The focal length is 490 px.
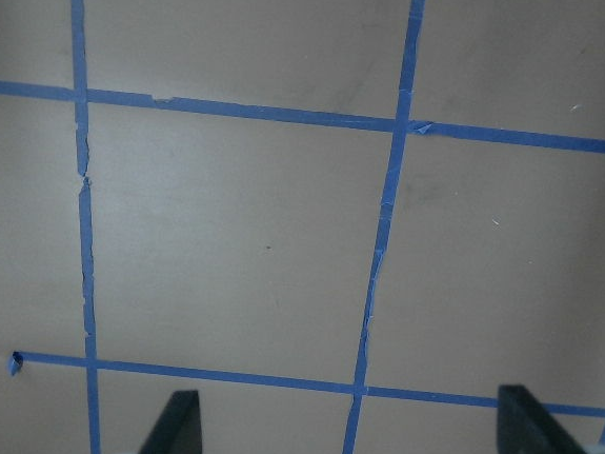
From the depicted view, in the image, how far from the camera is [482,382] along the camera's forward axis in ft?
1.434

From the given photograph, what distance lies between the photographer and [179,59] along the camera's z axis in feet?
1.179

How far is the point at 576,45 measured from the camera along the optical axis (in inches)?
13.61

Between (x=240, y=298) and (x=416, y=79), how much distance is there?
22.6 centimetres

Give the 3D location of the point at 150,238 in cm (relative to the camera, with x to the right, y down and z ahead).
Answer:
(-12.5, 1.0, 40.5)

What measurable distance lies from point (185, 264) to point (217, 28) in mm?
188

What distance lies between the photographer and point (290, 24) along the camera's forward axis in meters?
0.349

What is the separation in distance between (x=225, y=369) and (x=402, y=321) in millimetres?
163

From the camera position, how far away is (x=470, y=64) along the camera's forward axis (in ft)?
1.157

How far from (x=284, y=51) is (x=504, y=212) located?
0.211 meters

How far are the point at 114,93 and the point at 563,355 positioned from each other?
431 mm

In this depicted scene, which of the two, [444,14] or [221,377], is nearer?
[444,14]

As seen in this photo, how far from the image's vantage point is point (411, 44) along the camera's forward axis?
350 millimetres

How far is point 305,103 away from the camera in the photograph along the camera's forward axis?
36.6 centimetres

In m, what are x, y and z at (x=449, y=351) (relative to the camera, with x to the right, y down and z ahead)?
(0.129, 0.109, 0.428)

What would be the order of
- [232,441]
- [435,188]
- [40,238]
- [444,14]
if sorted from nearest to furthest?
[444,14], [435,188], [40,238], [232,441]

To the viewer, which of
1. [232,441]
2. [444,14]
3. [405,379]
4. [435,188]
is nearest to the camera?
[444,14]

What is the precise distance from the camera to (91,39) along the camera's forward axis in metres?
0.357

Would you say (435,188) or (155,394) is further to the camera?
(155,394)

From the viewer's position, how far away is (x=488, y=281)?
1.331 ft

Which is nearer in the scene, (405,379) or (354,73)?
(354,73)

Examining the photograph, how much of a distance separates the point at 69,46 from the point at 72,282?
0.629 feet

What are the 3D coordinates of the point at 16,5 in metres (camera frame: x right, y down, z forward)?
(-0.206, -0.159, 0.352)
